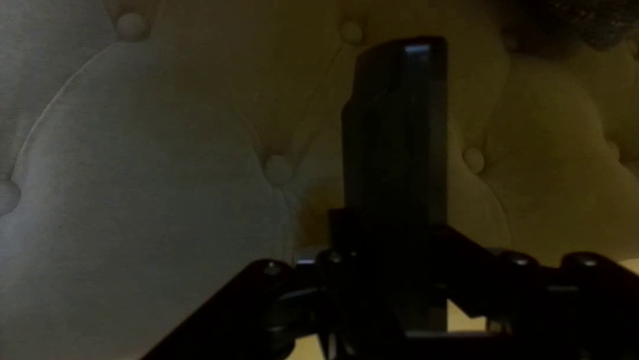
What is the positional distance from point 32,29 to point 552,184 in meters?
0.365

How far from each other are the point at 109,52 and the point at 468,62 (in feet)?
0.860

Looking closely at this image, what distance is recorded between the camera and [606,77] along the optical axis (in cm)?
39.7

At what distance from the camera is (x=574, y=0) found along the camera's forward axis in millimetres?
359

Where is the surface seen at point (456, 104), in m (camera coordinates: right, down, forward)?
(0.106, -0.059, 0.337)

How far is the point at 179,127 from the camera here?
0.258 meters

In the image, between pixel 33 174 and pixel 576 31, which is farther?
pixel 576 31

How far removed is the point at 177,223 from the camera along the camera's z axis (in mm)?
242

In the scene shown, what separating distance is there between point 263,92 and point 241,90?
15 mm

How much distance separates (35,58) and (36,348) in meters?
0.159

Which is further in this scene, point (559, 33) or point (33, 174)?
point (559, 33)

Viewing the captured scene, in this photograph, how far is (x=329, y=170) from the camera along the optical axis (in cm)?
27.6

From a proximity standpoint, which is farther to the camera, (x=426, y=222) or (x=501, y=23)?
(x=501, y=23)

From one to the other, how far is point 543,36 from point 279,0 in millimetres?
246

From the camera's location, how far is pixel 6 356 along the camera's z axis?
211mm

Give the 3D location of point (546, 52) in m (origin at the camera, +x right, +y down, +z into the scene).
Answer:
(0.202, -0.113, 0.388)

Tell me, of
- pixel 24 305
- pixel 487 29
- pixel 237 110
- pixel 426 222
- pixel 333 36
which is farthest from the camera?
pixel 487 29

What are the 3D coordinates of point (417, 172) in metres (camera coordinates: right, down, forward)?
(0.030, -0.002, 0.134)

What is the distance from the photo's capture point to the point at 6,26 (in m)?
0.240

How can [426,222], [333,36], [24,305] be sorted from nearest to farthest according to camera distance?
1. [426,222]
2. [24,305]
3. [333,36]

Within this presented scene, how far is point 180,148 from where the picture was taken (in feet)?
0.833

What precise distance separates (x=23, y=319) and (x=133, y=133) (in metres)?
0.111

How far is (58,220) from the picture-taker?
223 mm
